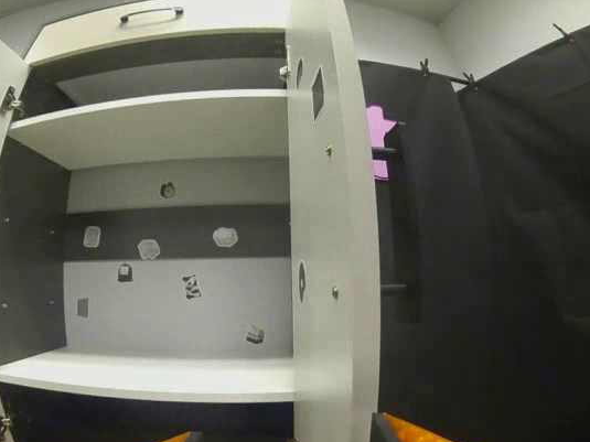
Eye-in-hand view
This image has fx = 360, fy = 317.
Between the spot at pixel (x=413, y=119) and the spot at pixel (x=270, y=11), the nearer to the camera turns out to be the spot at pixel (x=270, y=11).
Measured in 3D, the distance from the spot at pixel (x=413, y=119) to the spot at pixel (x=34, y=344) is one hundred thirty-six centimetres.
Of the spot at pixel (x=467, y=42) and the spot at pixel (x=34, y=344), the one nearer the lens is the spot at pixel (x=34, y=344).
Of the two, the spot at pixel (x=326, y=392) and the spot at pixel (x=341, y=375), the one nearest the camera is the spot at pixel (x=341, y=375).
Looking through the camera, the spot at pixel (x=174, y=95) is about fifty-three centimetres away.
